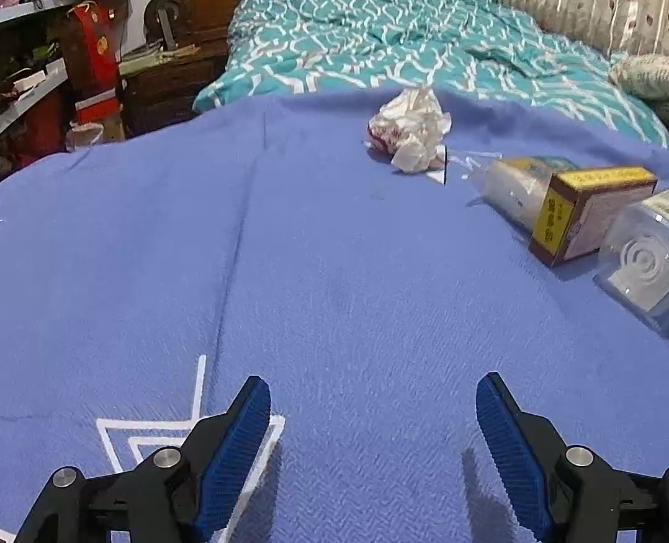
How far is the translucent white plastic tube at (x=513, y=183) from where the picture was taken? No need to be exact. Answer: around 0.24 m
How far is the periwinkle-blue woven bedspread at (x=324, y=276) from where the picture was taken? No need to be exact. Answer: around 0.21 m
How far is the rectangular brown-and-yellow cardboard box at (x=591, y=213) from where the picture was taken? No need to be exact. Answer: around 0.20 m
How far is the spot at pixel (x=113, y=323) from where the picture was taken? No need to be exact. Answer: around 0.18 m
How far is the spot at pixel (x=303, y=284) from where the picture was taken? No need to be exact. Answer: around 0.21 m
